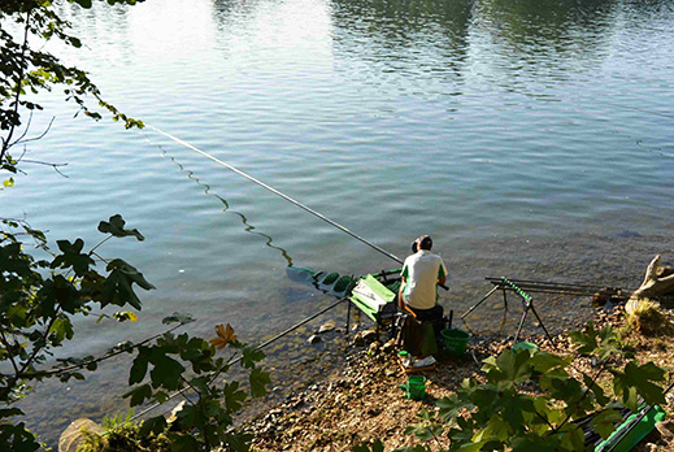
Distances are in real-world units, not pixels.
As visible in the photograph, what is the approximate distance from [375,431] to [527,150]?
1595cm

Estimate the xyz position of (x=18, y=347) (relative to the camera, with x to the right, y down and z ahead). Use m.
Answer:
(-1.61, 0.62, 3.11)

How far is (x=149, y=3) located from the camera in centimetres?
5865

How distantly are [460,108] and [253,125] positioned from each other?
917 cm

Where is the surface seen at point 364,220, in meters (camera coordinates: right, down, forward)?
(0.69, -0.15, 15.17)

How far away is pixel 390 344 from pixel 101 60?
94.2 feet

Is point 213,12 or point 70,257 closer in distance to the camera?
point 70,257

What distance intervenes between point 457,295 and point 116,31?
3757cm

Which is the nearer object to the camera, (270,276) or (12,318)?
(12,318)

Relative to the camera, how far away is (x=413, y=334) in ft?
28.8

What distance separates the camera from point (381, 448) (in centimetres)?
233

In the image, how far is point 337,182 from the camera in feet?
58.0

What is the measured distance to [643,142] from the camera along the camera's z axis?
71.9ft

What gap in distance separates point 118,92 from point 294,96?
295 inches

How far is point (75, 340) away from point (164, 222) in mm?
5219

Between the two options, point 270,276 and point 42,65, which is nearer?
point 42,65

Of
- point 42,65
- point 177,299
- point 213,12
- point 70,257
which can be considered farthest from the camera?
point 213,12

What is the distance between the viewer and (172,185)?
57.1 ft

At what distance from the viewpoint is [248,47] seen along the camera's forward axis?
38831 millimetres

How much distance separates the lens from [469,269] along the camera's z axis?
41.9 feet

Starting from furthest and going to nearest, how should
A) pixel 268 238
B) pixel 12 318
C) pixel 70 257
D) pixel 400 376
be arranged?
pixel 268 238 > pixel 400 376 > pixel 12 318 > pixel 70 257

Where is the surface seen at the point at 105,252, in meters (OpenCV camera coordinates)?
(-5.14, 0.59, 13.59)

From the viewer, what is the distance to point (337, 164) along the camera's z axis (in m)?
19.2
